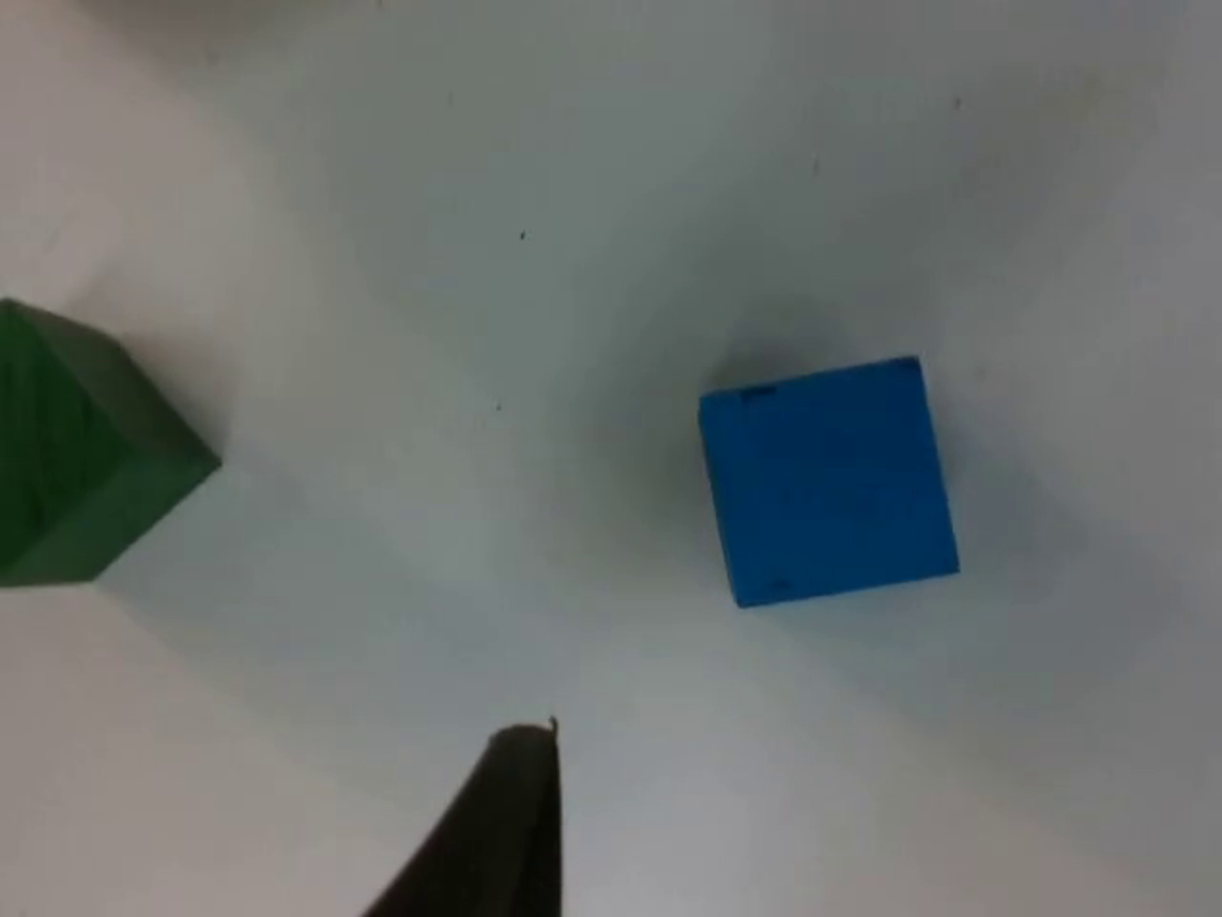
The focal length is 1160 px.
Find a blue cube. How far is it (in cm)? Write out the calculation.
Position in the image: (825, 472)
Edges: (716, 504), (937, 463)
Apparent size = √((937 - 716)² + (504 - 463)²) = 225 px
Physical size ≈ 4.9 cm
Depth = focal length · physical size / apparent size = 1160 · 4.9 / 225 = 25.3 cm
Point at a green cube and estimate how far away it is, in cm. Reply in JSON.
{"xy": [100, 457], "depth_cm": 27.0}
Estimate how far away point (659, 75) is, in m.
0.315
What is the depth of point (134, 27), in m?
0.324
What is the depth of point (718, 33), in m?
0.314
